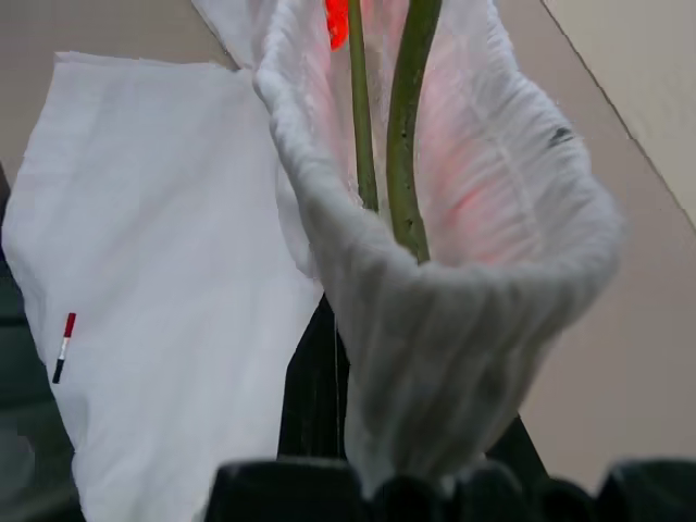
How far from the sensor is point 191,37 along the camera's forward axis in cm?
30.4

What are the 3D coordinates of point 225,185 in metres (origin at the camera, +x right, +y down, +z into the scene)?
(-0.075, -0.048, 0.275)

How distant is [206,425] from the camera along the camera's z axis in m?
0.223

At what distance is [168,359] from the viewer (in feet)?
0.770

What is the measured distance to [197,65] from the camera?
0.297 metres

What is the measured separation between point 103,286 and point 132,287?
0.015 meters

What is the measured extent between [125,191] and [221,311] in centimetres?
9.7

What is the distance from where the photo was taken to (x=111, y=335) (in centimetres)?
23.2

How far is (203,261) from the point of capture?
0.258 m

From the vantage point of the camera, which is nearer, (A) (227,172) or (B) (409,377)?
(B) (409,377)

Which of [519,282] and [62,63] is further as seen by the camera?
[62,63]

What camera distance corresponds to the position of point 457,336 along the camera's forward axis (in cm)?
7.8

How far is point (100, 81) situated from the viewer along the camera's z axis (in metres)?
0.284

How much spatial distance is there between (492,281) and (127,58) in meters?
0.312

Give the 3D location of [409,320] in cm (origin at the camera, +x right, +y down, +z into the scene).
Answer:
(1.2, 1.1, 7.8)

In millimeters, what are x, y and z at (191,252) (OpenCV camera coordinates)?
(-91, -4, 259)

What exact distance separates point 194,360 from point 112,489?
0.230ft

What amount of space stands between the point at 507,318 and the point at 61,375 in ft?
0.741

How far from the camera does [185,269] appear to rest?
0.255 m

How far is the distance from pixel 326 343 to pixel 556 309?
0.047 metres

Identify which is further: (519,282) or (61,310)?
(61,310)
